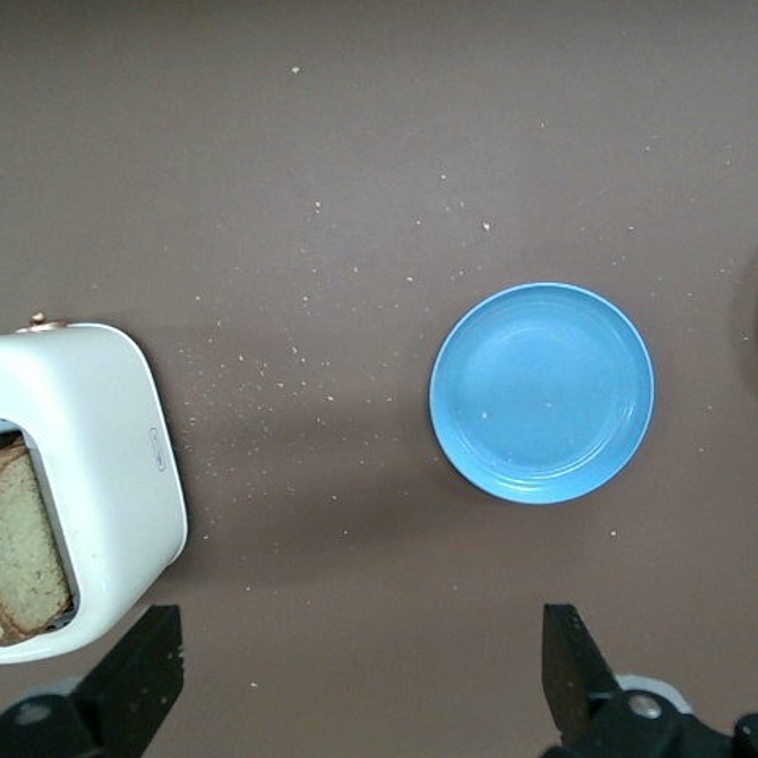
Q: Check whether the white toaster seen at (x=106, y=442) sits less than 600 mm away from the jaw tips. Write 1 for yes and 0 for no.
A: 1
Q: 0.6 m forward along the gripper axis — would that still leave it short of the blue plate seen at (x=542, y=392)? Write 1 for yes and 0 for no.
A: 0
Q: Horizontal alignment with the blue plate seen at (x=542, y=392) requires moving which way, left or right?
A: right
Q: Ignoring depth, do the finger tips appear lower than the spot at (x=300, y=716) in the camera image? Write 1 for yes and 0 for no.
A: 0
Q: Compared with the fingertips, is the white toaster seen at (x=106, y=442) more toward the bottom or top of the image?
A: top
